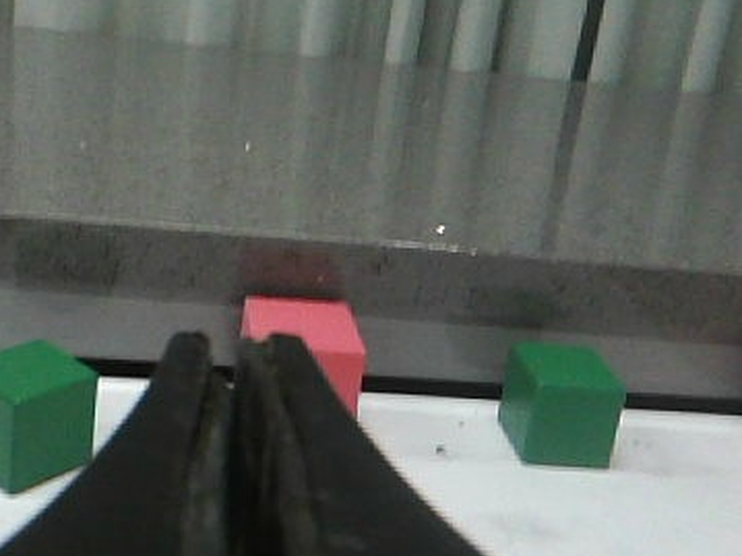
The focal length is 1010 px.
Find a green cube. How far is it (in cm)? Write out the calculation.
Pixel: (27, 397)
Edges: (27, 344), (27, 486)
Size in pixels = 486 - 344 = 142 px
Physical size ~ 6.9 cm
Distance = focal length * physical size / size in pixels = 1010 * 6.9 / 142 = 49.1 cm
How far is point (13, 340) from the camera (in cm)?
59.4
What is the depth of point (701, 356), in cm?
61.9
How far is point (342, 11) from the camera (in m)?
1.20
